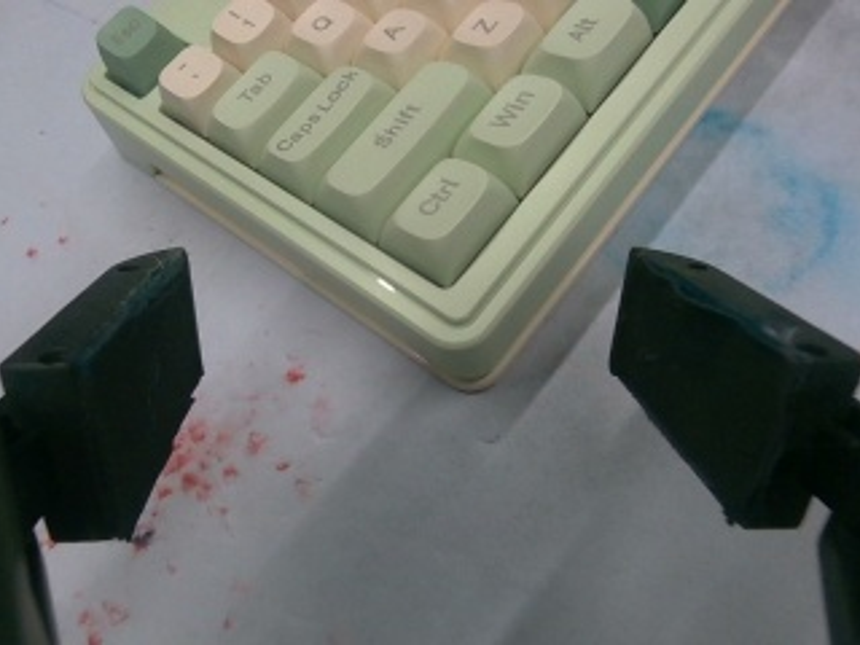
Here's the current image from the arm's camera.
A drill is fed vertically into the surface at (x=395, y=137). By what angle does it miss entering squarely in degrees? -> 2
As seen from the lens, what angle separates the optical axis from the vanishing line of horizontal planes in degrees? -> 62
